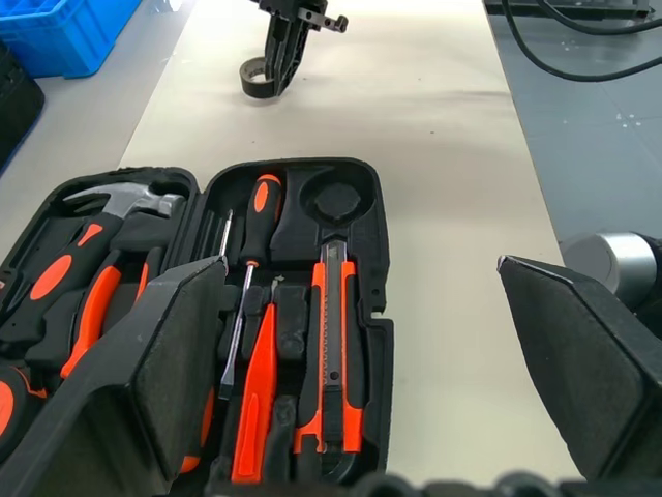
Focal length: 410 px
more distant: the black-and-orange screwdriver @ x=329, y=418 or the hammer	the hammer
width of the black-and-orange screwdriver @ x=329, y=418	34 mm
the black-and-orange screwdriver @ x=329, y=418 maximum length	135 mm
camera range to the all-orange screwdriver @ x=263, y=214	305 mm
